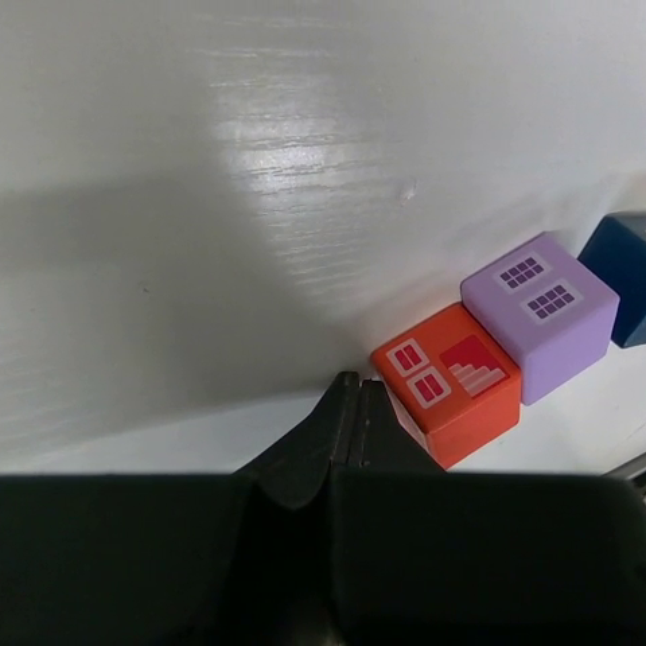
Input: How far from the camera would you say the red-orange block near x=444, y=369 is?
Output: 0.138 metres
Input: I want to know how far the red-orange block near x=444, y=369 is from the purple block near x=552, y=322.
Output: 0.030 metres
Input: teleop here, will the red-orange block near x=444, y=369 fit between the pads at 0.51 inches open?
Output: no
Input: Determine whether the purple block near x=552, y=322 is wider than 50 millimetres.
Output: no
